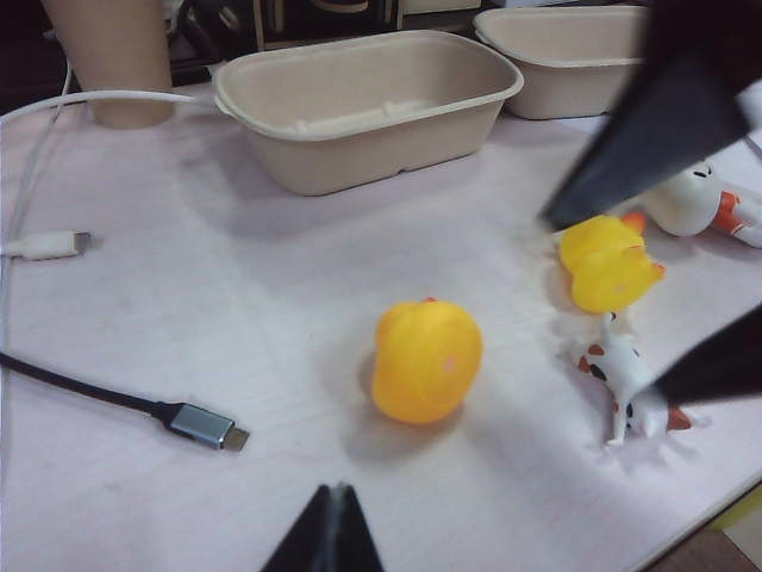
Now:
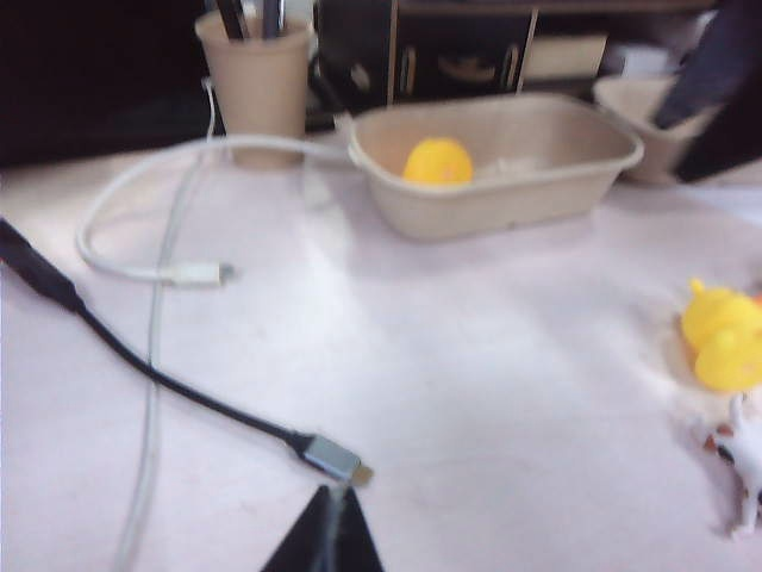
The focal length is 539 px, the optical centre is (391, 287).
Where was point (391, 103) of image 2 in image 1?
[261, 46]
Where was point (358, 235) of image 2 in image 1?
[236, 190]
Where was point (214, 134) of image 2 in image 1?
[70, 91]
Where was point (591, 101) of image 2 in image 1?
[473, 33]
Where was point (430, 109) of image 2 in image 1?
[304, 49]
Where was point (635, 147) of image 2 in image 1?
[517, 77]
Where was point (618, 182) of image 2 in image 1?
[505, 117]
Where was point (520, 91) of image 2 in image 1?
[401, 24]
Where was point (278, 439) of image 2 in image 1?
[142, 412]
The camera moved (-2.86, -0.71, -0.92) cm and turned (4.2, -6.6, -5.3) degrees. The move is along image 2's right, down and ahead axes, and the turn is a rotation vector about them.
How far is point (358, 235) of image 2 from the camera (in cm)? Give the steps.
Same point in image 1: (236, 190)
Lens distortion: small
Corrected for the turn = (236, 190) rotated by (-4.2, 6.6, 5.3) degrees = (310, 222)
Parallax in x = 310 - 358 = -48 px
Pixels from centre = 310 - 391 = -81 px
Depth = (focal length · move right - pixels from centre · move ahead) / parallax = (539 · (-2.86) - (-81) · (-0.92)) / (-48) = (-1541.54 - 74.52) / (-48) = -1616.06 / (-48) = 33.7 cm
